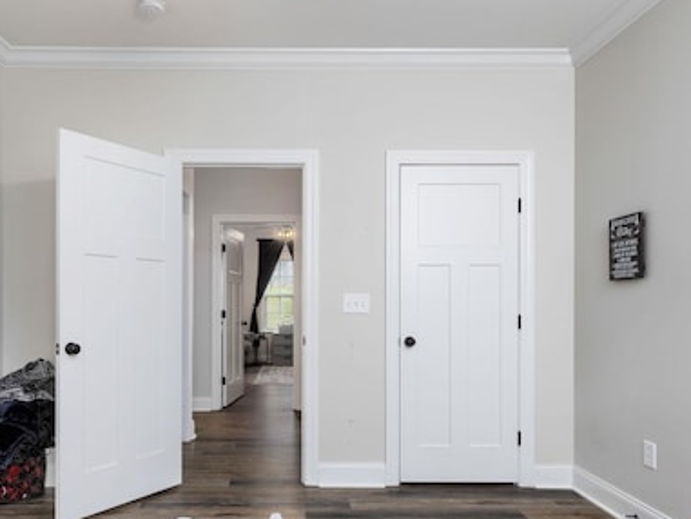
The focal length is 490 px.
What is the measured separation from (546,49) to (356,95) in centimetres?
118

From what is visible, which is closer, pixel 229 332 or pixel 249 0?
pixel 249 0

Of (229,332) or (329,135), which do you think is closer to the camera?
(329,135)

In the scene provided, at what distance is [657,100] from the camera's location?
2701 millimetres

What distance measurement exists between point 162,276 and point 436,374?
1.82 m

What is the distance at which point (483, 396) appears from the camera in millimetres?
3147

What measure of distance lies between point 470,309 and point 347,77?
165cm

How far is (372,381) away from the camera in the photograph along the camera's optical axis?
3.07 metres

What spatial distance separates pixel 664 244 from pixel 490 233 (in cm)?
92

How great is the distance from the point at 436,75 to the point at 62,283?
254 centimetres

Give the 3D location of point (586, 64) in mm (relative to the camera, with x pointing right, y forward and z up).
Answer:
(1410, 3289, 1143)

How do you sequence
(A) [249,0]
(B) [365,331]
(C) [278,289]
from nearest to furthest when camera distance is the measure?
(A) [249,0]
(B) [365,331]
(C) [278,289]

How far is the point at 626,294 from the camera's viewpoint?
9.22 ft

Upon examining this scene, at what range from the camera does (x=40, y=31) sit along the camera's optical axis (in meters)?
2.76

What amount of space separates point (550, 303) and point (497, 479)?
1.16 m

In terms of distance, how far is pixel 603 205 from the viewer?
3046mm

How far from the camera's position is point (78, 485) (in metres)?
2.28

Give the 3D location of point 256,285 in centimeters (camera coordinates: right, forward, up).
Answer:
(-170, 898, -52)

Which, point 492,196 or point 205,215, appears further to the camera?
point 205,215

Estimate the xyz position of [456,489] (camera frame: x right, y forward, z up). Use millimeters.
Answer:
(673, 3013, -1436)

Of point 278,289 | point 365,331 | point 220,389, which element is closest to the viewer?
point 365,331

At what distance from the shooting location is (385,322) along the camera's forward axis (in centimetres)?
311

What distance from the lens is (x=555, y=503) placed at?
2.86 meters
